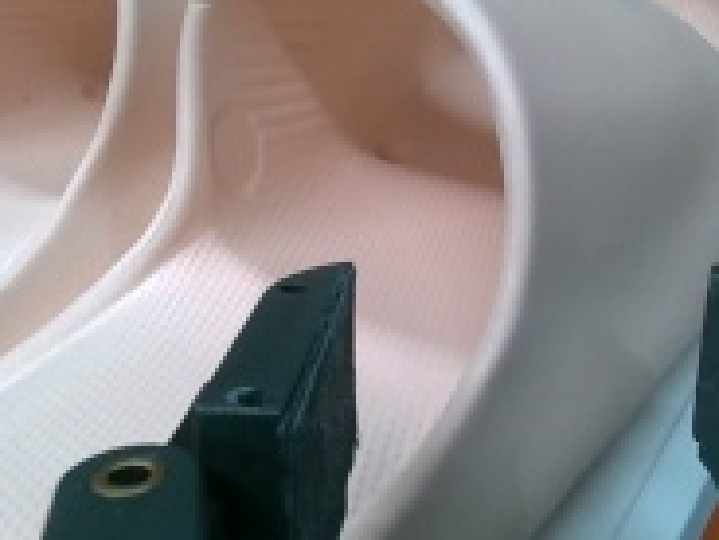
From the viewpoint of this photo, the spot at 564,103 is 5in away.
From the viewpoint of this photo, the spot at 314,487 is 3in away.
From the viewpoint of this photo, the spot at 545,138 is 5in away.
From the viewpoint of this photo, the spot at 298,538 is 3in away.
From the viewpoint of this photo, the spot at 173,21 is 7in away.
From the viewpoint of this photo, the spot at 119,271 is 6in away.
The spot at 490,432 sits 5in from the camera.
